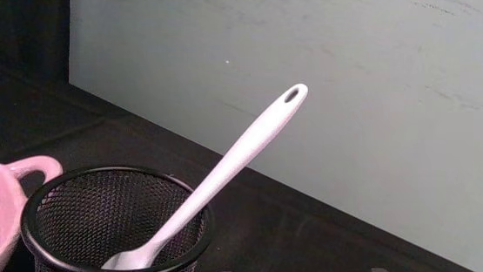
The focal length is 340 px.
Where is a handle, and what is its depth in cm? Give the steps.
Position in the image: (275, 117)
Edge pixels: (149, 244), (306, 87)
Size in the image = √((306 - 149)² + (244 - 87)²) = 222 px
True size ≈ 12.2 cm
Depth = focal length · true size / size in the image = 340 · 12.2 / 222 = 18.7 cm
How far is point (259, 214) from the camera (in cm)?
37.7
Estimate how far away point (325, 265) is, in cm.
33.9
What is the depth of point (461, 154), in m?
0.656
